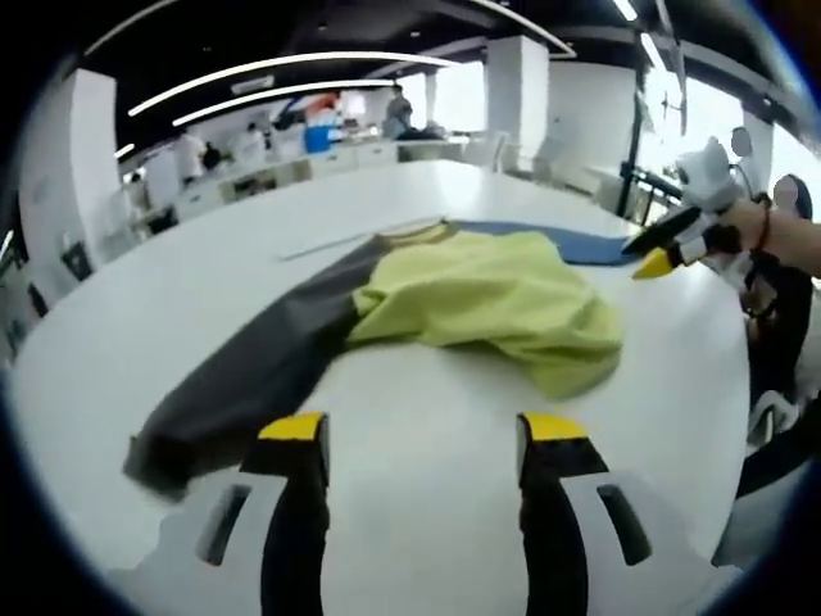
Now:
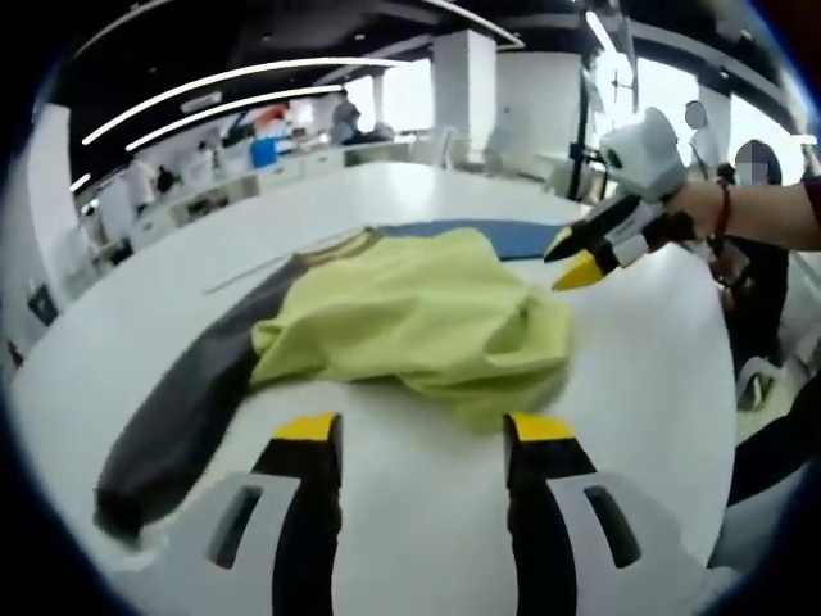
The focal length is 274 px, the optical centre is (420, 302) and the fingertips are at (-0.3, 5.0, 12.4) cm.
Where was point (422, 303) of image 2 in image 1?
[522, 283]
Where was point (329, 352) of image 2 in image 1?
[431, 318]
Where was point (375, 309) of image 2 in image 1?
[480, 285]
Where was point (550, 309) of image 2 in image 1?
[610, 308]
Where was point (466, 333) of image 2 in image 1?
[556, 309]
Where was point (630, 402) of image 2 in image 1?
[663, 394]
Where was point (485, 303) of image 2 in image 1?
[566, 291]
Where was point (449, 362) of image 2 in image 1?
[545, 329]
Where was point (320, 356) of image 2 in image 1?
[419, 321]
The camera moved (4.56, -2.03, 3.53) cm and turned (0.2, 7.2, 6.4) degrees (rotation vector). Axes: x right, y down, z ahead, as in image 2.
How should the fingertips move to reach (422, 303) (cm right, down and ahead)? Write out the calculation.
In image 1: (522, 283)
Lens distortion: too large to triangulate
Depth by eye ≈ 15.8 cm
Right of the camera = (x − centre x) × depth / focal length = (422 − 420) × 15.8 / 274 = 0.1 cm
Down from the camera = (y − centre y) × depth / focal length = (303 − 302) × 15.8 / 274 = 0.1 cm
From the fingertips = (right, down, depth) − fingertips = (0.1, 0.1, 15.8) − (-0.3, 5.0, 12.4) = (0.4, -4.9, 3.4) cm
Between the fingers? no
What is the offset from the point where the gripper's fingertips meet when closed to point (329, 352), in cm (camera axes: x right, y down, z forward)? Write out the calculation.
In image 1: (431, 318)
Lens distortion: too large to triangulate
Depth by eye ≈ 18.0 cm
Right of the camera ≈ -6.3 cm
Down from the camera ≈ 3.4 cm
From the fingertips = (right, down, depth) − fingertips = (-6.3, 3.4, 18.0) − (-0.3, 5.0, 12.4) = (-6.0, -1.6, 5.6) cm
Between the fingers? no
